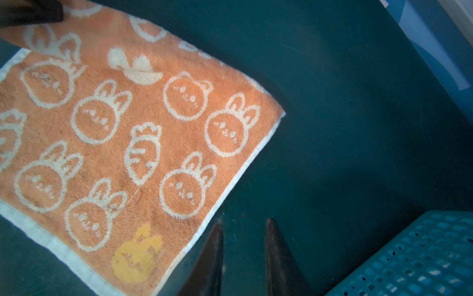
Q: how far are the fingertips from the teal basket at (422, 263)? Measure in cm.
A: Distance is 18.4 centimeters.
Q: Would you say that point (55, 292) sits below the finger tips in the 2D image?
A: Yes.
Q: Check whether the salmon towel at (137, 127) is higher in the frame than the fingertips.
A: Yes.
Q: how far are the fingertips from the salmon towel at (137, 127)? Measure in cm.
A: Distance is 14.3 centimeters.
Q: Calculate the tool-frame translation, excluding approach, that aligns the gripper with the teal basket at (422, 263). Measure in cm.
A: Move 16.8 centimeters right and 7.3 centimeters down.
